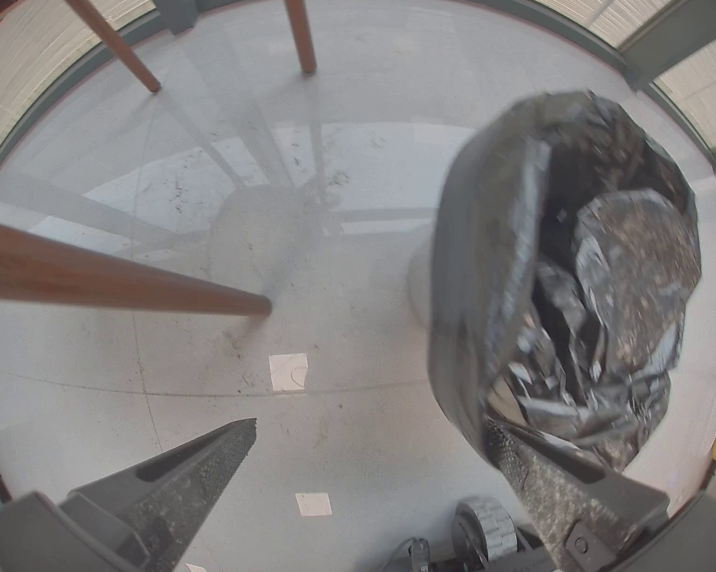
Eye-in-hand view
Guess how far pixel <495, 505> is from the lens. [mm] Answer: Somewhere near 259 mm.
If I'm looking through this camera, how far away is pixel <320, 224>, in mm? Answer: It's 331 mm away.
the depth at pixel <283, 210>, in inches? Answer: Depth: 13.0 in.
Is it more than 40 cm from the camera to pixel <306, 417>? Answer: No
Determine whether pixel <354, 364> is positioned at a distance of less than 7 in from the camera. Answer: No
